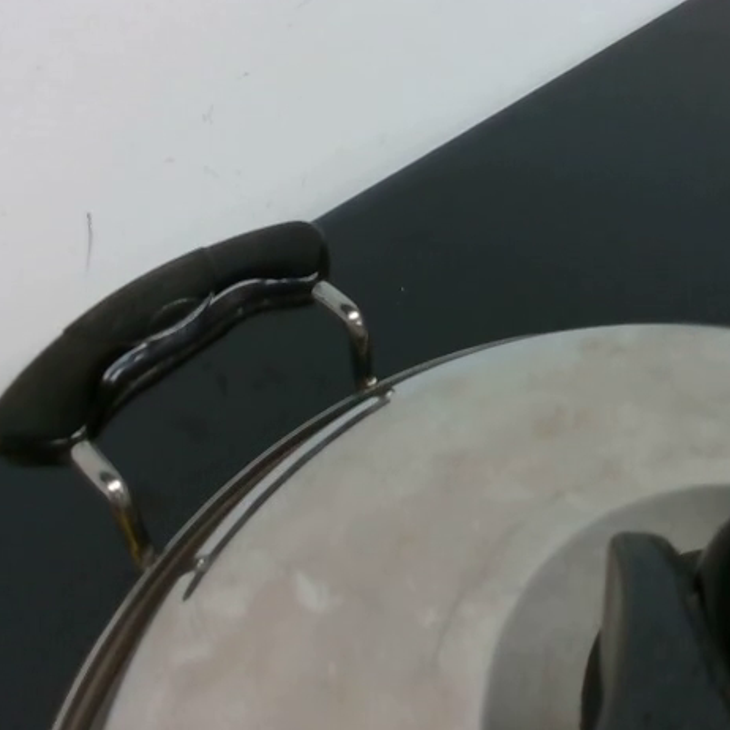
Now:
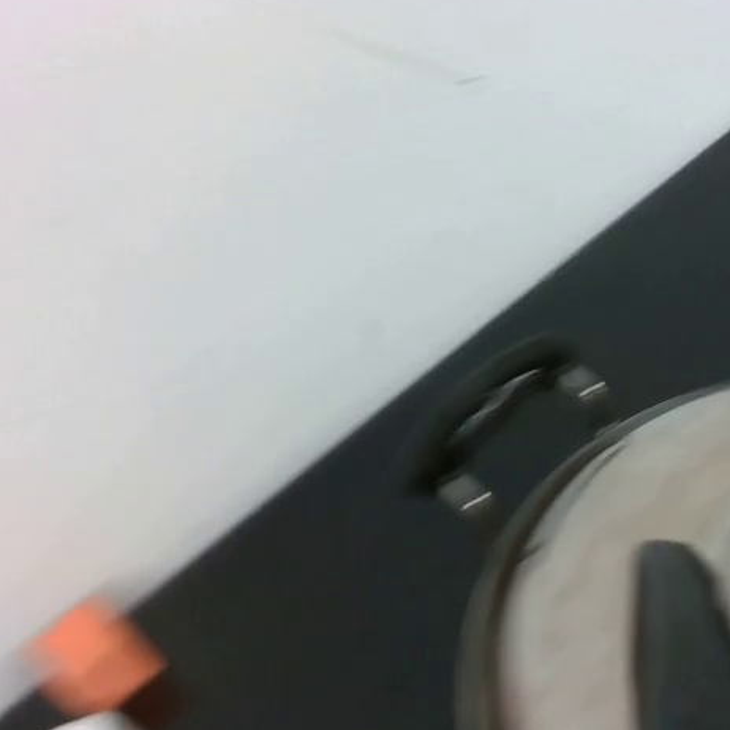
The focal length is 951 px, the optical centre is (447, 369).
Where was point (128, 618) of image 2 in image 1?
out of view
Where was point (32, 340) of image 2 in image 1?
out of view
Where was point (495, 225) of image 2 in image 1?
[275, 113]
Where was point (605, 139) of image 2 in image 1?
[432, 28]
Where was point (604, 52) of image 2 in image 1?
out of view
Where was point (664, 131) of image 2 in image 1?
[506, 36]
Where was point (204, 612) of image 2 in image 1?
out of view
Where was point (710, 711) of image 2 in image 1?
on the gripper
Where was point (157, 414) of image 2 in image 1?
out of view
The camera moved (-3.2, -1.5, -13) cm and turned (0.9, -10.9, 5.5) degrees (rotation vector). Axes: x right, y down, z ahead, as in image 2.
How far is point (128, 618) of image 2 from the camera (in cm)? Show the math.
Same point in image 1: out of view, so can't triangulate
Depth by eye ≈ 52.2 cm
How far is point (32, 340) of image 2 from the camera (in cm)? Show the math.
Same point in image 1: out of view, so can't triangulate
Depth by eye ≈ 41.6 cm
